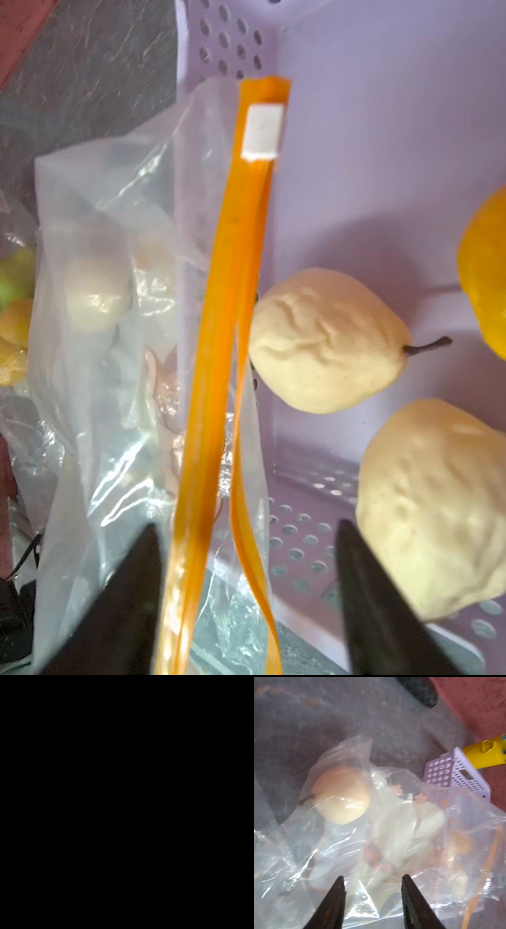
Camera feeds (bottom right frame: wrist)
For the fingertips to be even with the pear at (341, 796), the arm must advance 9 cm.
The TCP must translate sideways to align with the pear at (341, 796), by 4 cm to the left.
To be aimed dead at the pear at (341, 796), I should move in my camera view up.
